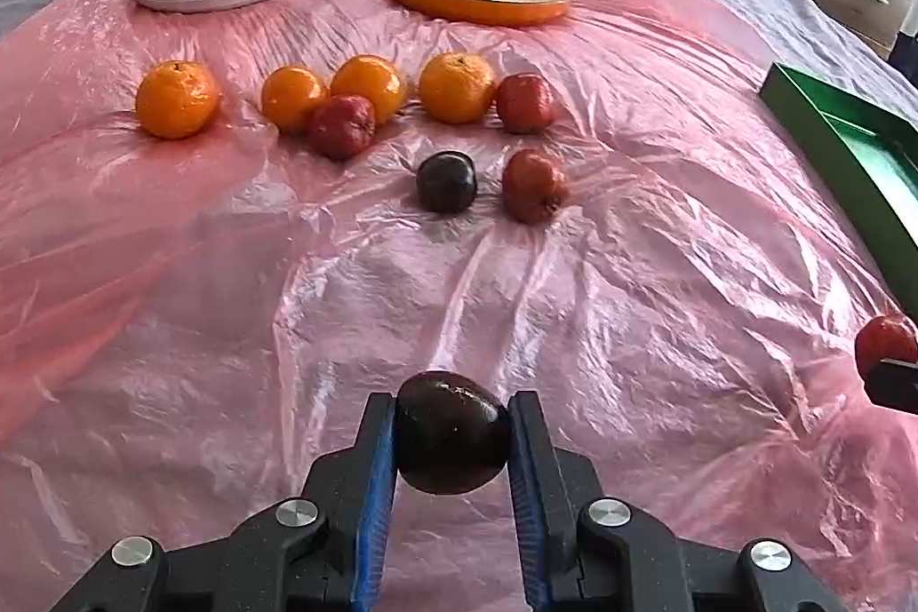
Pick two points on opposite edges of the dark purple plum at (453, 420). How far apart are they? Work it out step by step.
True size ≈ 2.7 cm
Endpoints: (453, 373), (453, 495)
Size in the image = 495 − 373 = 122 px
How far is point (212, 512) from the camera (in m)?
0.137
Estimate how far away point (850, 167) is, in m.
0.306
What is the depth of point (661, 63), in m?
0.386
